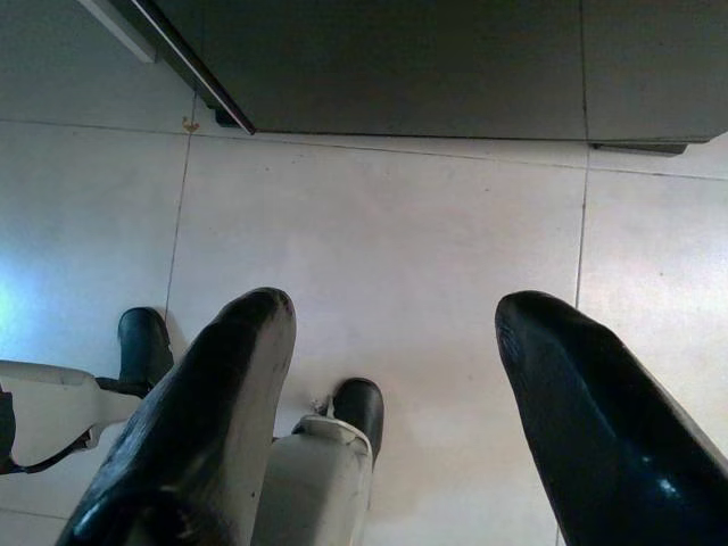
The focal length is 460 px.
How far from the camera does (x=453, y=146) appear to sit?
63.4 centimetres

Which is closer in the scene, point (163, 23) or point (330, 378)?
point (163, 23)

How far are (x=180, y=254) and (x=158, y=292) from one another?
6.4 cm

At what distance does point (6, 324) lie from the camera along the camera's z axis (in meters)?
0.672

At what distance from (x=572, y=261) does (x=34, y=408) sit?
613mm

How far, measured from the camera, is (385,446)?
0.611 m

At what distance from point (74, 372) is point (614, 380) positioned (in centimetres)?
47.7

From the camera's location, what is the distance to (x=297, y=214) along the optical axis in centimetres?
64.6

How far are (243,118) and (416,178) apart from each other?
0.787 feet

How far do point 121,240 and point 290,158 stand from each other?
0.902 ft

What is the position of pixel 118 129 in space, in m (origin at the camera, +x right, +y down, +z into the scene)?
(-0.362, -0.206, 0.674)

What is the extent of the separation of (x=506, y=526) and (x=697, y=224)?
18.52 inches

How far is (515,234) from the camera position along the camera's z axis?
0.620 meters

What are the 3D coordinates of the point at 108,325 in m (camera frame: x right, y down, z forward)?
(-0.370, 0.083, 0.661)

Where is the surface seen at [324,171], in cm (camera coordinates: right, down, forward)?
(-5.6, -13.7, 64.7)

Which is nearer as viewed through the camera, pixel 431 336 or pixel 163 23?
pixel 163 23

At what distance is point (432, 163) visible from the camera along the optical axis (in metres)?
0.636

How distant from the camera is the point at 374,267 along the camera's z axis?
63.2cm

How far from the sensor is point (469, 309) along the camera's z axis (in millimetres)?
617

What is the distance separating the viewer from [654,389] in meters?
0.063

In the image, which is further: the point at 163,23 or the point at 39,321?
the point at 39,321
